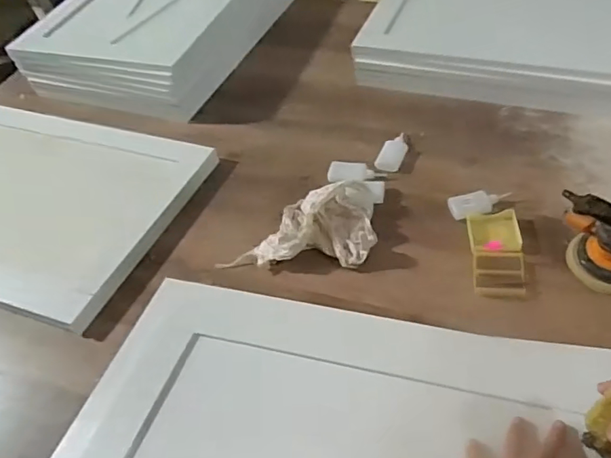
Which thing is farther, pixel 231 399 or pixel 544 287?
pixel 544 287

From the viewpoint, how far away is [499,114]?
3.144ft

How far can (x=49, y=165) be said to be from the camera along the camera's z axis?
108.9 cm

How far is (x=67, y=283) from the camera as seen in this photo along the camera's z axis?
2.825 feet

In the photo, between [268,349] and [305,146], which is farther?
[305,146]

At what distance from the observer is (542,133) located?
2.973 feet

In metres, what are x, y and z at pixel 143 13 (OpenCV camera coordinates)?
(-0.353, -0.485, 1.252)

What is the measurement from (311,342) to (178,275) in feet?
0.93

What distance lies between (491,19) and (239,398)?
0.89m

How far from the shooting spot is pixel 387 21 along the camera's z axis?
102.6 cm

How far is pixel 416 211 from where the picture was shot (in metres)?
0.84

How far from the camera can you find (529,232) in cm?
76.6

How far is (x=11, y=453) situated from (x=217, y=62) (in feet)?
2.62

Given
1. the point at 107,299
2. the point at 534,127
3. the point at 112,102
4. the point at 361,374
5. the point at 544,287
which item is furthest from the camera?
the point at 112,102

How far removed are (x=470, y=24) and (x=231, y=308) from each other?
76.1 cm

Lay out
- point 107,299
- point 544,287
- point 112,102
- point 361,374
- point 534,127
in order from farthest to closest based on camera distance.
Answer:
1. point 112,102
2. point 534,127
3. point 107,299
4. point 544,287
5. point 361,374

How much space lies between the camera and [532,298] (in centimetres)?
67.5

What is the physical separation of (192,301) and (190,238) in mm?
201

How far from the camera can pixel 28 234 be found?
3.246ft

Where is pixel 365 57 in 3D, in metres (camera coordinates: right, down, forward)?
(0.128, -0.346, 1.046)

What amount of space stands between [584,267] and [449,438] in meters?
0.34

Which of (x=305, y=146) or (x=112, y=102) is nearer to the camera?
(x=305, y=146)

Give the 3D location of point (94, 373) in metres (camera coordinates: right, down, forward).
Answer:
(-0.291, 0.206, 0.767)
